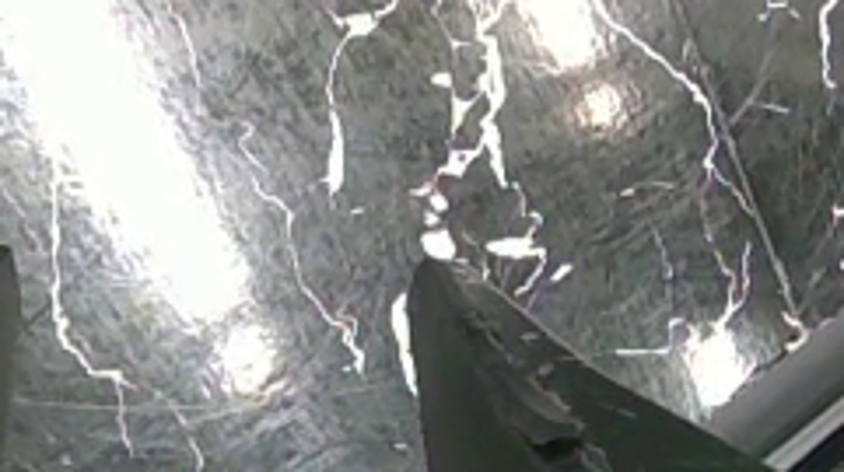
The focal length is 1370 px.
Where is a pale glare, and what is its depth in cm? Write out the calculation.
Position in the image: (103, 124)
Edge pixels: (25, 92), (127, 38)
Apparent span = √((127 - 25)² + (92 - 38)²) = 115 px
True span ≈ 2.4 cm
Distance from the camera = focal length × true span / apparent span = 1370 × 2.4 / 115 = 28.6 cm
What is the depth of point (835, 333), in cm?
38.3
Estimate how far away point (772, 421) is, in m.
0.38
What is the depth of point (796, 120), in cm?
36.4
